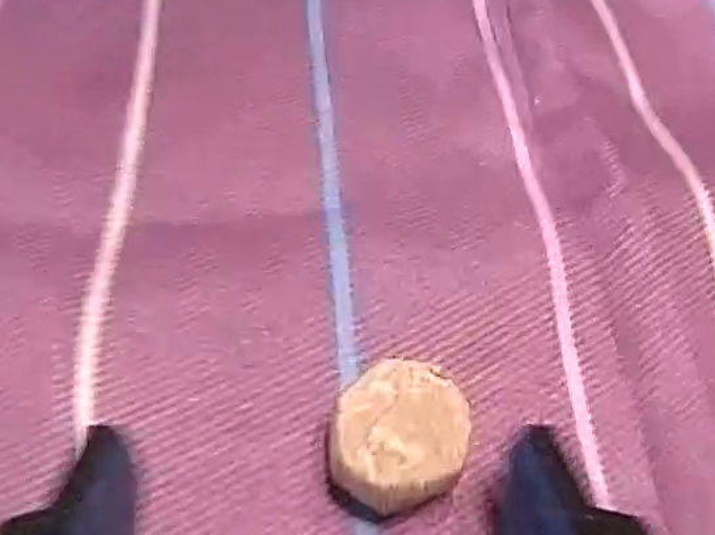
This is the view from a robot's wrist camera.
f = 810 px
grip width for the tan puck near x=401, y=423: 2.1 centimetres.
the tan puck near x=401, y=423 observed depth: 11.8 centimetres.
